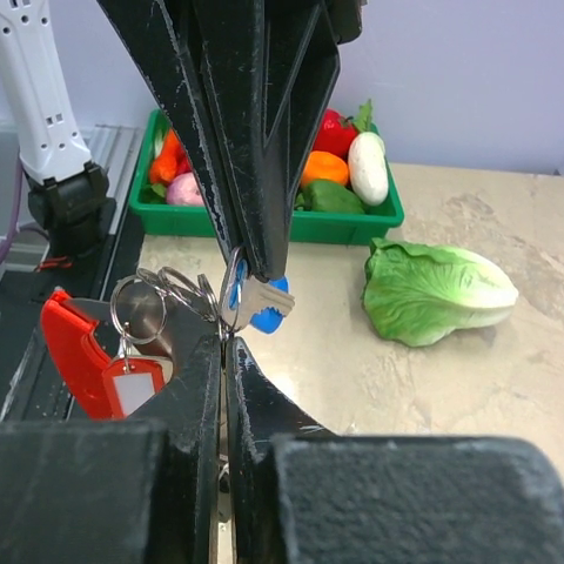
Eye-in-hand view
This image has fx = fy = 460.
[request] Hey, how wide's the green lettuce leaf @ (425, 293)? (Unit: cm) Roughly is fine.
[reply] 12 centimeters
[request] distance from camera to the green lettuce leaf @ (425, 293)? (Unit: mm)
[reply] Roughly 526 millimeters from the viewpoint.
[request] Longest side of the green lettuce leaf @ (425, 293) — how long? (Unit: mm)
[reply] I'd put the green lettuce leaf @ (425, 293) at 168 millimeters.
